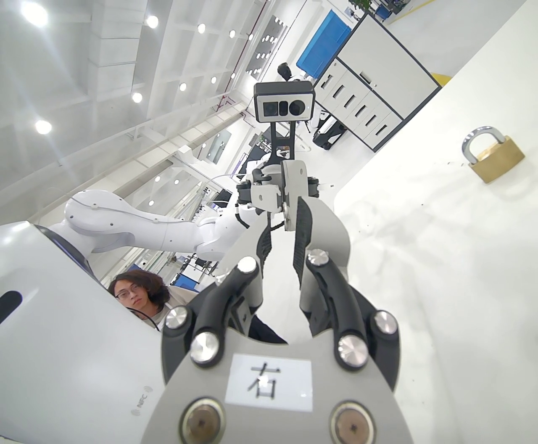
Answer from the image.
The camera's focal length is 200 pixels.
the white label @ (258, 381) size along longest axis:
0.8 inches
